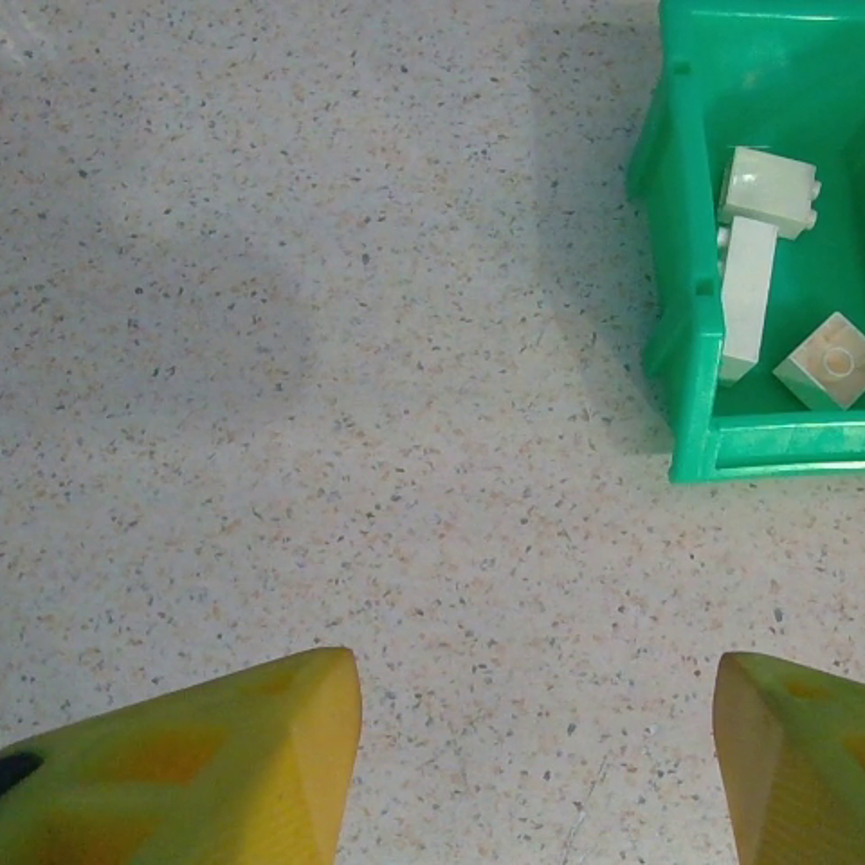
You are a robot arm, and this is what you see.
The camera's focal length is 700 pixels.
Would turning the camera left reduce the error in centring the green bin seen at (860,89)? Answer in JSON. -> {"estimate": "no"}
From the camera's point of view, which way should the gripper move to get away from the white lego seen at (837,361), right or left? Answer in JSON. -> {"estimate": "left"}
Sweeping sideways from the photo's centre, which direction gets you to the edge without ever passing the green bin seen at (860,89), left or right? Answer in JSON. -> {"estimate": "left"}
